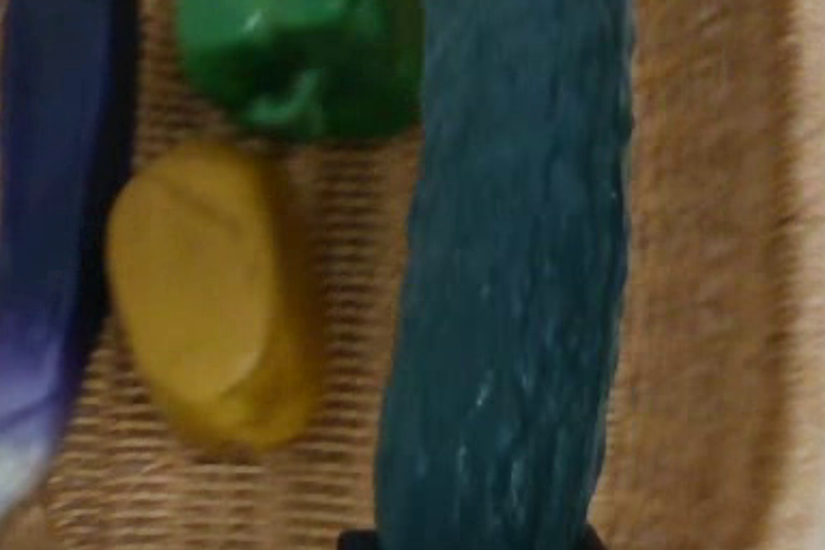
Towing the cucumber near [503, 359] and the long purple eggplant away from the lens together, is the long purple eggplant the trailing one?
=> No
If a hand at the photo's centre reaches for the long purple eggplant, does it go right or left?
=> Left
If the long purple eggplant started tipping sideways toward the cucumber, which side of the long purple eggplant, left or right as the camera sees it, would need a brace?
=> Right
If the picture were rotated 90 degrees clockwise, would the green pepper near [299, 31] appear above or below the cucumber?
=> Above
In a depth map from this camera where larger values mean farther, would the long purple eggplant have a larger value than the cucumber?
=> Yes
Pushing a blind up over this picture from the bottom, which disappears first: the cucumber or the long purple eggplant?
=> The cucumber
